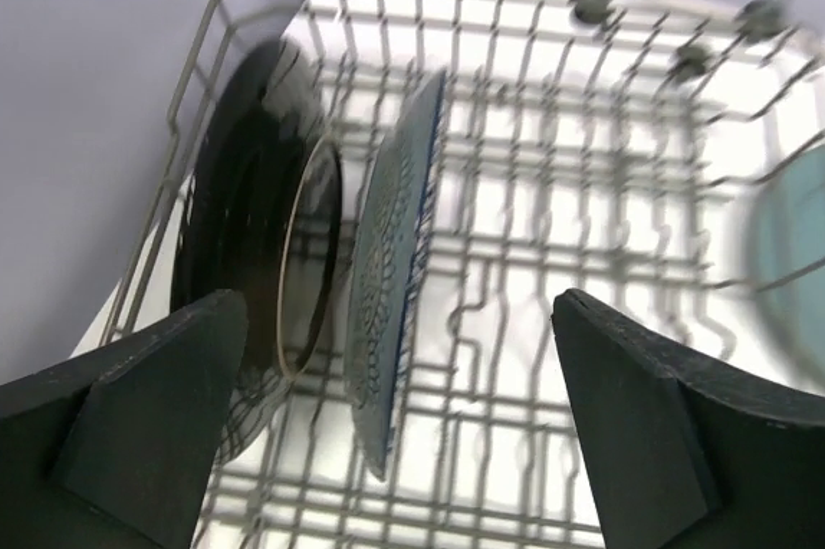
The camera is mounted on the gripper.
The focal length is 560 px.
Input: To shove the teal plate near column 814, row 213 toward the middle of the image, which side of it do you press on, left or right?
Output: Right
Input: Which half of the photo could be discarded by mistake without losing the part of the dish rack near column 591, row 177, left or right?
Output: Left
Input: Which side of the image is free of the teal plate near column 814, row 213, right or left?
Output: Left
